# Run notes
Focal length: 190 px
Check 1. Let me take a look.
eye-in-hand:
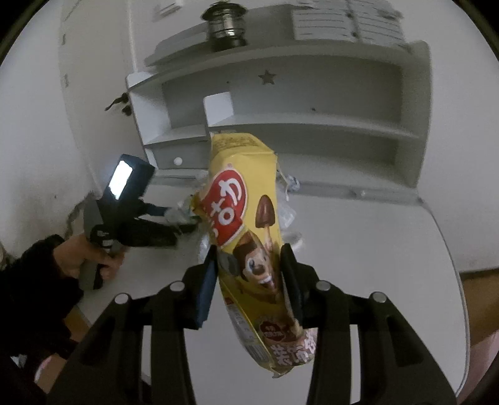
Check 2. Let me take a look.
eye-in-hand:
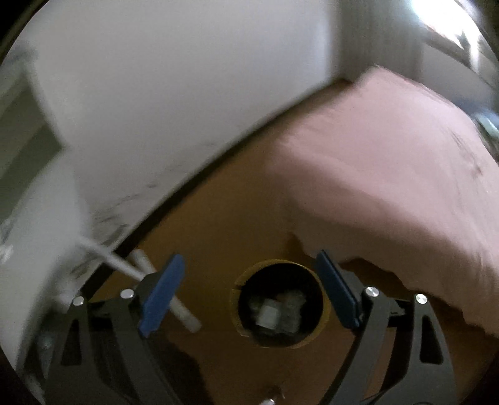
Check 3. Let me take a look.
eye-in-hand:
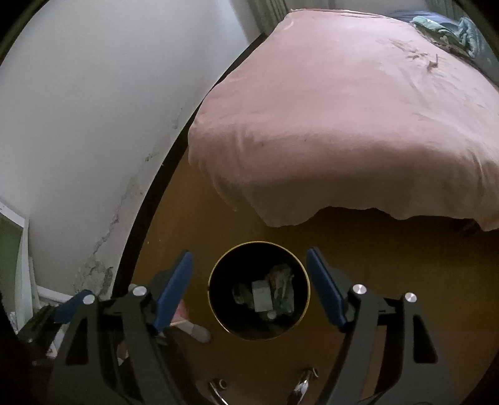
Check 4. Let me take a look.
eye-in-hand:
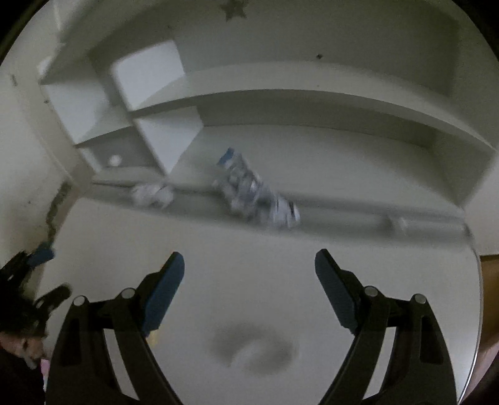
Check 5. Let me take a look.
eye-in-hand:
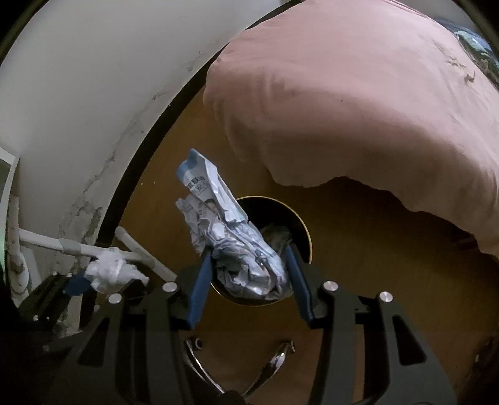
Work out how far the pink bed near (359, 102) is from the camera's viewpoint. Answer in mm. 237
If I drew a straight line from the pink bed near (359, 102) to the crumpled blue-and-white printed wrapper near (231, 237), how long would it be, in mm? 284
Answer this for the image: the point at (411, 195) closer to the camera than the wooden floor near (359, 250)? yes
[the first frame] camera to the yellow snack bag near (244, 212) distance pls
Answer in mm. 101
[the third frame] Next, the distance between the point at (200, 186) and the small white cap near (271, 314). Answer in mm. 664
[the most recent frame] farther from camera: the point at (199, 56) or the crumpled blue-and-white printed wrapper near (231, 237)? point at (199, 56)
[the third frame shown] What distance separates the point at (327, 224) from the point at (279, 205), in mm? 317
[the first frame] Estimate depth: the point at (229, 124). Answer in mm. 405
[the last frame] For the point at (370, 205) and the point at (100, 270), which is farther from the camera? point at (370, 205)
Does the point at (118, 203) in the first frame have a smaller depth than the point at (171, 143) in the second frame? yes
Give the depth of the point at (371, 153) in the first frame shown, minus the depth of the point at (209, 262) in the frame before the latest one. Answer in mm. 266
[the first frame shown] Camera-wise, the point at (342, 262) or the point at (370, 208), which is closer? point at (342, 262)
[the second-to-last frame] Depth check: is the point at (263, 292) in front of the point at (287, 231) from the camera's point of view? yes
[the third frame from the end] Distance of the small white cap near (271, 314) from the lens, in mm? 501
